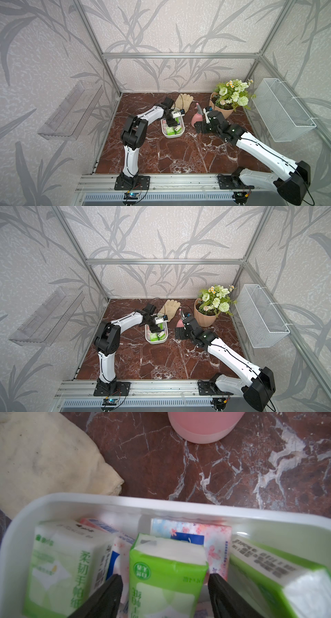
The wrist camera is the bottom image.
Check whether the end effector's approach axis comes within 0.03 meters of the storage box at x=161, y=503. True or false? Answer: false
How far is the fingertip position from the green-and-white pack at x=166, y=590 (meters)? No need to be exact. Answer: roughly 0.02 meters
